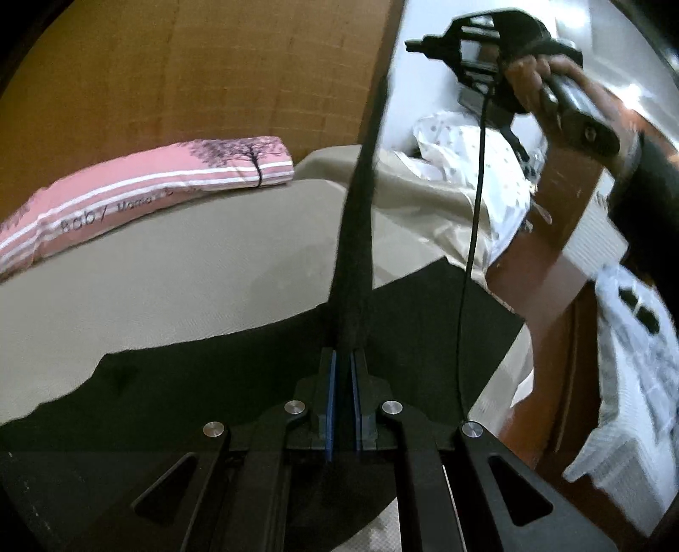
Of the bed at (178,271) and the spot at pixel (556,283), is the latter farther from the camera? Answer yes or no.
yes
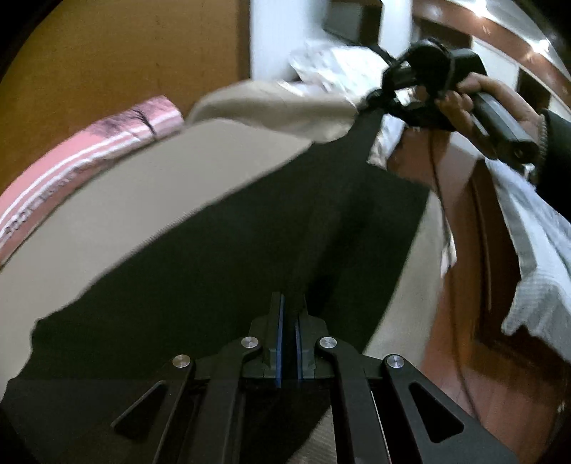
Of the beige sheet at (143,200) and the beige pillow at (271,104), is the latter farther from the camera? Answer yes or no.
yes
